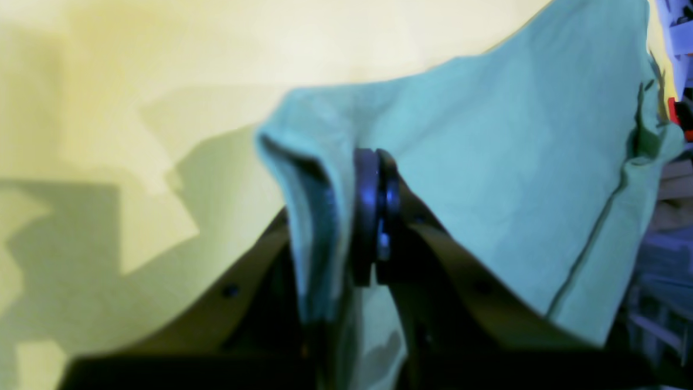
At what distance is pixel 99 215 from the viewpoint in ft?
0.34

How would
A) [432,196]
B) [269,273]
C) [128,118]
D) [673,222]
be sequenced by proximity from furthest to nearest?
[673,222]
[432,196]
[128,118]
[269,273]

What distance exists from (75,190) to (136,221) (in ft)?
0.06

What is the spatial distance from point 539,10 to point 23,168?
13.01 inches

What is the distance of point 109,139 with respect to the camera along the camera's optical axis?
0.349 ft

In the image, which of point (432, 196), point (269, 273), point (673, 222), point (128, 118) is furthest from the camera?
point (673, 222)

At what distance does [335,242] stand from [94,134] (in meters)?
0.09

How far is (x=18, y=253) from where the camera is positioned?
0.10 meters

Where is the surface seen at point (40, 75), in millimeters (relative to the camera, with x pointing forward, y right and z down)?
(97, -92, -36)

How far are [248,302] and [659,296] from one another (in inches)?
87.42

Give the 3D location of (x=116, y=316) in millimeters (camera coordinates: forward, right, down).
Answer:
(107, -76, 40)

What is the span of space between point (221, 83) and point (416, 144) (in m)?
0.10

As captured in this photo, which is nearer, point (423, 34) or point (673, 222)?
point (423, 34)

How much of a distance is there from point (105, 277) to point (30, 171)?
38 mm

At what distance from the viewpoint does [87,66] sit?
0.338 ft

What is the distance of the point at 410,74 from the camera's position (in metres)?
0.17

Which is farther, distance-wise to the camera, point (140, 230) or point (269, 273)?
point (140, 230)

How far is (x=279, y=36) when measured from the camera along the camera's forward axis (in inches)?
5.38

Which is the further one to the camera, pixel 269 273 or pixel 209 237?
pixel 209 237

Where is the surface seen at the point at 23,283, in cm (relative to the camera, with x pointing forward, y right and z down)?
(9.5, -9.5, 2.6)

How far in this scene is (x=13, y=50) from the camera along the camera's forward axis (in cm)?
9.4

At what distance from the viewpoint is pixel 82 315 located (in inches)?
4.04

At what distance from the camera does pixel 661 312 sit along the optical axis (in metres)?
1.47
